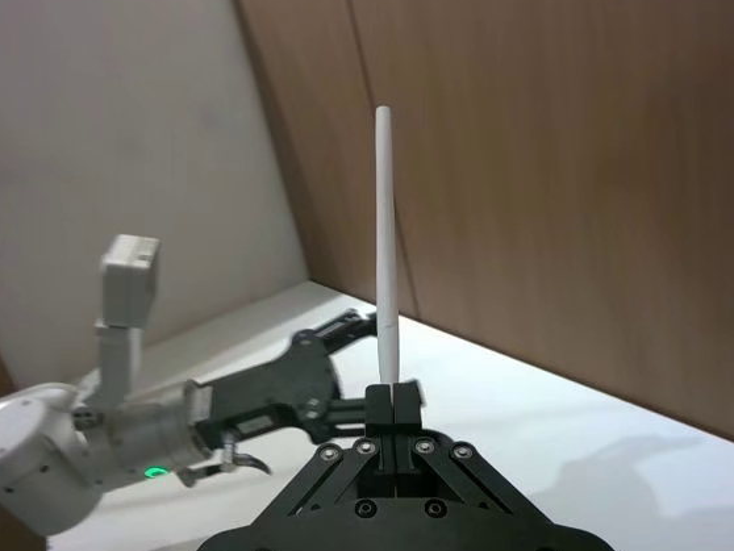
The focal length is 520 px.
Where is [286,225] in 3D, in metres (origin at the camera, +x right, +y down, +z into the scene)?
(-0.161, -0.099, 1.025)

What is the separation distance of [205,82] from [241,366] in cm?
49.6

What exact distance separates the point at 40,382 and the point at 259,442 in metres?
0.508

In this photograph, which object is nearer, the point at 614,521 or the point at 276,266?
the point at 614,521

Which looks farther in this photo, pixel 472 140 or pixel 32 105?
pixel 32 105

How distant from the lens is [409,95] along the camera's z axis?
596mm

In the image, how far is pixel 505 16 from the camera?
0.448 meters

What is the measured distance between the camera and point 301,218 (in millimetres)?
998

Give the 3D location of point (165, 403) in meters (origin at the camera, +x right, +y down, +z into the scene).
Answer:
(-0.136, 0.086, 0.344)

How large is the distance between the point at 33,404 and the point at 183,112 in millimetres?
649

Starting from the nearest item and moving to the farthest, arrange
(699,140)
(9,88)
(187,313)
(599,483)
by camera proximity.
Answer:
(699,140) < (599,483) < (9,88) < (187,313)

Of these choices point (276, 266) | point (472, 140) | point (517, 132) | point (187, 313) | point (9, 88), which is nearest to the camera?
point (517, 132)

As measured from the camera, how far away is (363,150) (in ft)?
2.377

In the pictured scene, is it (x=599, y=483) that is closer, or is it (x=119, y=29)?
(x=599, y=483)

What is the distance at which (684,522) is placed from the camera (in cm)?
36.1

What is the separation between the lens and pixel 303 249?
41.32 inches

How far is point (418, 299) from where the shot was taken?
74.7cm

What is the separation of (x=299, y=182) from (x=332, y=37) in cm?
31.1

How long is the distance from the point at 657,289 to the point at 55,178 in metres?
0.838

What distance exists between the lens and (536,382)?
0.557m

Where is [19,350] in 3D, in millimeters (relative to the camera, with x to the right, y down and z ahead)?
(-566, 122, 822)

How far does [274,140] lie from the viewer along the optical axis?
38.02 inches

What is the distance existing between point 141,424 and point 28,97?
2.188ft
